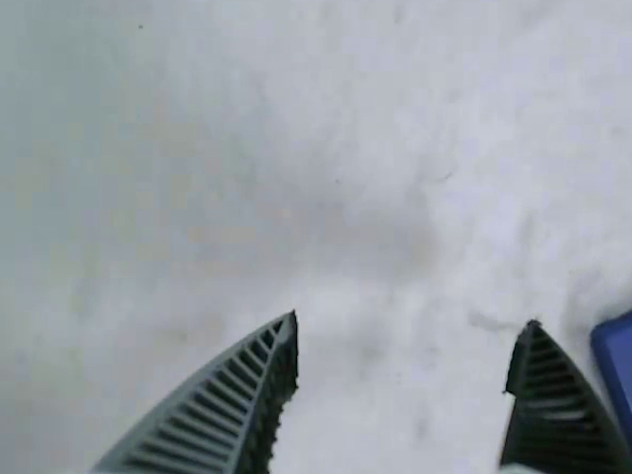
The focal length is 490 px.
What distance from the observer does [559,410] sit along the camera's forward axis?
9.0 centimetres

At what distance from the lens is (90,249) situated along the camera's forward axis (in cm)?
14.2

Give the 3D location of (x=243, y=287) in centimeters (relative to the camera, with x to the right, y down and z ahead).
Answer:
(-2.1, 1.5, 14.3)

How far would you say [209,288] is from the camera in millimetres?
143

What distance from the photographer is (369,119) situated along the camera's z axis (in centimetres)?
14.0

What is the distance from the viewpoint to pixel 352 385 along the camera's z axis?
14.6cm

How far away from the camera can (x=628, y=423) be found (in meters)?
0.144

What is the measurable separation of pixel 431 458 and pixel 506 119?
0.340 feet

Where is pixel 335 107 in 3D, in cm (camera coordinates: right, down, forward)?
(0.6, -3.7, 14.0)

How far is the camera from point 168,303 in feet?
0.470

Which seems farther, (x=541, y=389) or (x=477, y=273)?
(x=477, y=273)

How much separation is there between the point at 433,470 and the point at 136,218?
0.117m

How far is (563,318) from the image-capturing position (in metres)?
0.145

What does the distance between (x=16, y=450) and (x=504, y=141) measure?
0.171 m

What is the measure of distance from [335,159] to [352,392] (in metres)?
0.070

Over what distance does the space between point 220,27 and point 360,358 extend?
0.103m

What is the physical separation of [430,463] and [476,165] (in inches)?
3.59

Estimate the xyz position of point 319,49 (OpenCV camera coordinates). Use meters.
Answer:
(0.001, -0.053, 0.139)

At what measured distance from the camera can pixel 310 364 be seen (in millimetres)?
145

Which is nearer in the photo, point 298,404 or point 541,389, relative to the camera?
point 541,389
